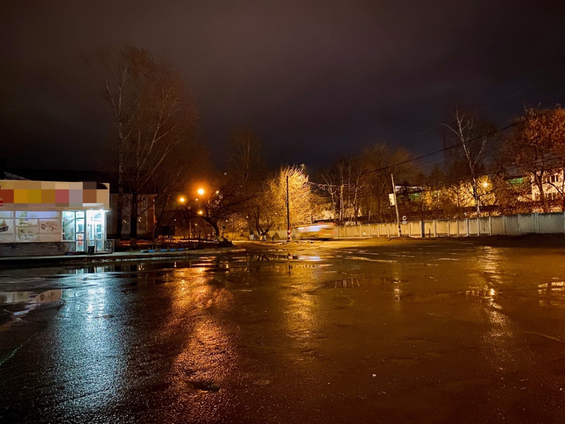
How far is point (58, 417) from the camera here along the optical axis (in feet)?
11.6

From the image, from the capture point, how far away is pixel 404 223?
5281 cm

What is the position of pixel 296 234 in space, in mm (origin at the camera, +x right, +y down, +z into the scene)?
(2233, 3596, 61500)

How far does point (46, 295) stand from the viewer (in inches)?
414

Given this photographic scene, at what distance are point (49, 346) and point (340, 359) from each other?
4.36m

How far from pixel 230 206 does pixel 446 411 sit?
1482 inches

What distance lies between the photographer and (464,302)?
8.39 m

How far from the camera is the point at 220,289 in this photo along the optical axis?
36.5 ft

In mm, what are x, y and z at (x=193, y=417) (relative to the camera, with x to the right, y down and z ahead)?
(-811, 1879, 3496)

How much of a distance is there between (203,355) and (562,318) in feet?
20.6

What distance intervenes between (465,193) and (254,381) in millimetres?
49533

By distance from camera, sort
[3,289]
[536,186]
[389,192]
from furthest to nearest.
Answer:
[389,192], [536,186], [3,289]

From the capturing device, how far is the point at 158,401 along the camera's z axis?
3.85m

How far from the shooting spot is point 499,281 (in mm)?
11438

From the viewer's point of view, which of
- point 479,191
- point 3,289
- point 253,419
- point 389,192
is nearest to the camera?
point 253,419

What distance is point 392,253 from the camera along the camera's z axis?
24812 mm

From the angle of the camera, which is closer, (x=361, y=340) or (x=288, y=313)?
(x=361, y=340)

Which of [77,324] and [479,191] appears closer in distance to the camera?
[77,324]

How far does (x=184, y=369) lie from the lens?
186 inches

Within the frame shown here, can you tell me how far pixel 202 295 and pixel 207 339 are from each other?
4238mm

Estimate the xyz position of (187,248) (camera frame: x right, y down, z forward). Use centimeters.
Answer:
(-748, 291, 3014)

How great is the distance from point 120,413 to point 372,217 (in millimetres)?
65514

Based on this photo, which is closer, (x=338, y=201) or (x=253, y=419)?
(x=253, y=419)
